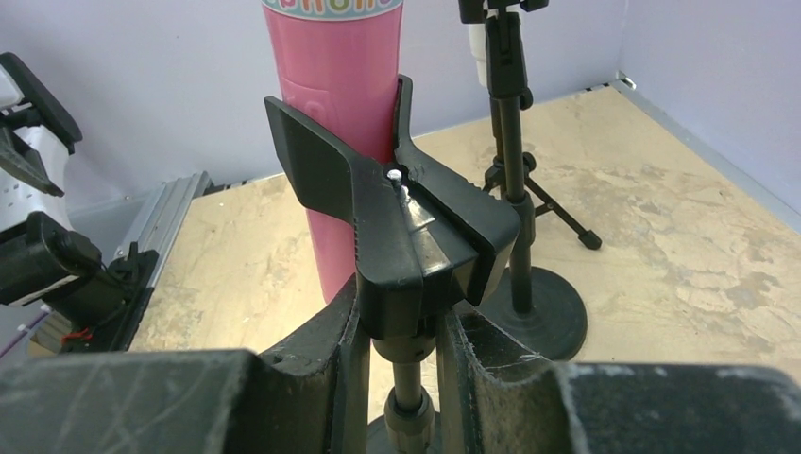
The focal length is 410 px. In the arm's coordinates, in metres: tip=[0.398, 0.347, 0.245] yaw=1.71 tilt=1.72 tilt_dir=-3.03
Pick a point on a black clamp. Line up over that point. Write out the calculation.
Black clamp: pixel (434, 229)
Spot straight below the gripper: (402, 305)
Offset right in the picture ≈ 0.017 m
Offset up in the picture ≈ -0.013 m, after correcting for the viewing angle (in raw pixels, the point is above the landing spot)
Picture right, in the arm's axes = (cos(yaw), sin(yaw)) = (cos(1.71), sin(1.71)) = (-0.139, 0.990)
Picture up, in the arm's axes = (-sin(yaw), cos(yaw)) = (-0.990, -0.139)
Move = offset right × picture right + offset up × picture up = 0.017 × (-0.139, 0.990) + (-0.013) × (-0.990, -0.139) = (0.011, 0.019) m
Goal = tip + move = (0.398, 0.347) + (0.011, 0.019) = (0.409, 0.366) m
Length of the move = √(0.011² + 0.019²) = 0.022 m
Already lined up (within 0.02 m)? 0.022 ≥ 0.02, so no
